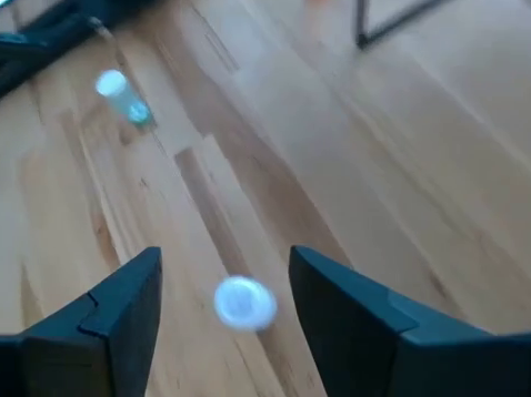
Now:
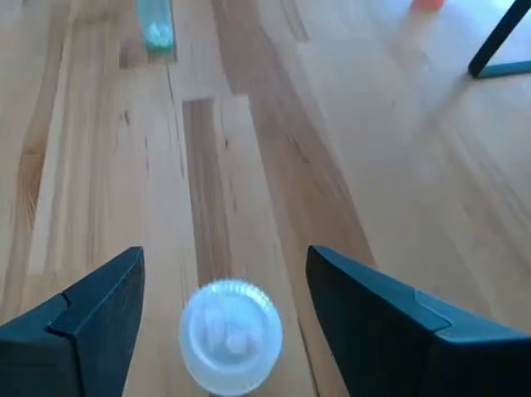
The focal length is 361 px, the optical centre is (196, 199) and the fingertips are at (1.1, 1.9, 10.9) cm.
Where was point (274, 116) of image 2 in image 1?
[235, 143]
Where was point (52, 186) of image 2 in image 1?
[125, 252]
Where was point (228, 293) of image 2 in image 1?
[235, 288]
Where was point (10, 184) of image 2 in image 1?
[99, 257]
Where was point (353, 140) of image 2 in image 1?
[291, 139]
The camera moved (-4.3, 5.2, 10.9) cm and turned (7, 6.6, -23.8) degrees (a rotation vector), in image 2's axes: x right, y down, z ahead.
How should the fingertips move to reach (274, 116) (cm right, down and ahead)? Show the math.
In image 1: (235, 143)
Lens distortion: small
With the camera's turn undone = (235, 143) rotated by (-7, -6.6, 23.8) degrees = (204, 198)
Disparity in y = 198 - 116 = 82 px
Pixels from centre = 198 - 199 = -1 px
Depth = (focal length · move down - pixels from centre · move ahead) / disparity = (361 · 5.2 - (-1) · 10.9) / 82 = (1877.2 - (-10.9)) / 82 = 1888.1 / 82 = 23.0 cm
Right of the camera = (x - centre x) · depth / focal length = (274 - 196) · 23.0 / 361 = 5.0 cm
Down from the camera = (y - centre y) · depth / focal length = (116 - 199) · 23.0 / 361 = -5.3 cm
From the fingertips = (right, down, depth) - fingertips = (5.0, -5.3, 23.0) - (1.1, 1.9, 10.9) = (3.9, -7.2, 12.1) cm
Between the fingers? no
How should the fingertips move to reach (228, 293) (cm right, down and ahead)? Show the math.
In image 1: (235, 288)
Lens distortion: small
With the camera's turn undone = (235, 288) rotated by (-7, -6.6, 23.8) degrees = (145, 335)
Disparity in x = 145 - 228 = -83 px
Pixels from centre = 145 - 196 = -51 px
Depth = (focal length · move right - pixels from centre · move ahead) / disparity = (361 · (-4.3) - (-51) · 10.9) / (-83) = (-1552.3 - (-555.9)) / (-83) = -996.4 / (-83) = 12.0 cm
Right of the camera = (x - centre x) · depth / focal length = (228 - 196) · 12.0 / 361 = 1.1 cm
Down from the camera = (y - centre y) · depth / focal length = (293 - 199) · 12.0 / 361 = 3.1 cm
From the fingertips = (right, down, depth) - fingertips = (1.1, 3.1, 12.0) - (1.1, 1.9, 10.9) = (0.0, 1.2, 1.1) cm
Between the fingers? maybe
